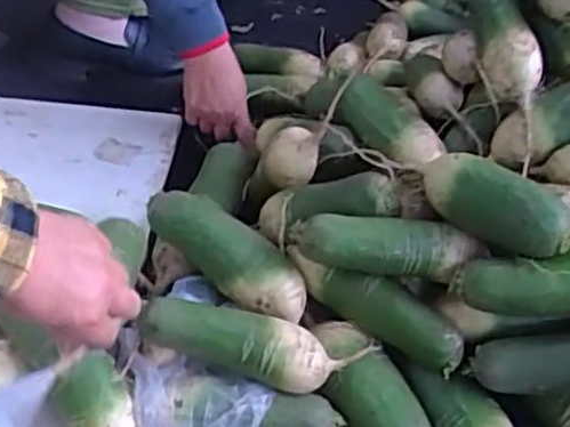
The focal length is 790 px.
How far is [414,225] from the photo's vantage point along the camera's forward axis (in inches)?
29.23

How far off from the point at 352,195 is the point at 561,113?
0.23m

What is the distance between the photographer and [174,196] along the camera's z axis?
816 millimetres

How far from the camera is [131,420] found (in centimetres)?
67.7

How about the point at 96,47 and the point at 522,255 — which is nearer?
the point at 522,255

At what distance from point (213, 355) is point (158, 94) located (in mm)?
564

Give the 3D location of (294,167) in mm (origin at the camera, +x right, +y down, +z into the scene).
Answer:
(10, -49, 836)

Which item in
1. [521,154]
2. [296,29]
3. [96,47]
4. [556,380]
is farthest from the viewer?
[296,29]

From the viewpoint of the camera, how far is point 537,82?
2.540 ft

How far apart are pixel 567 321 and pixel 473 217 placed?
0.13 metres

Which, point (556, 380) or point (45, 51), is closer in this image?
point (556, 380)

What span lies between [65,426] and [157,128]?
0.47 m

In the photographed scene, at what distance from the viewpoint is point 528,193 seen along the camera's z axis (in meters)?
0.68

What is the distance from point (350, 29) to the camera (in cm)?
130.4

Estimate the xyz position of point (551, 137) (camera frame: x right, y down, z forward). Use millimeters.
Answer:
(258, -74, 757)

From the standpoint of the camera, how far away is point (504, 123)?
0.79 metres

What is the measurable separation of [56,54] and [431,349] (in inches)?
29.56

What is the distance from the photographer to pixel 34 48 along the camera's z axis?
1.19m

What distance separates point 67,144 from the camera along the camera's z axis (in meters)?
1.02

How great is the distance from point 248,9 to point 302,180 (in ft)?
2.01

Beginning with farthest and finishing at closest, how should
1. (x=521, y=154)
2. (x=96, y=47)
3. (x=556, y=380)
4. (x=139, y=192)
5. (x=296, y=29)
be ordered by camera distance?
(x=296, y=29) > (x=96, y=47) > (x=139, y=192) > (x=521, y=154) > (x=556, y=380)

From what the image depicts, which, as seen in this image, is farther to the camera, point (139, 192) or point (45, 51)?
point (45, 51)

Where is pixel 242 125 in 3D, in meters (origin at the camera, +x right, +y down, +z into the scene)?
(-0.053, -0.111, 0.995)
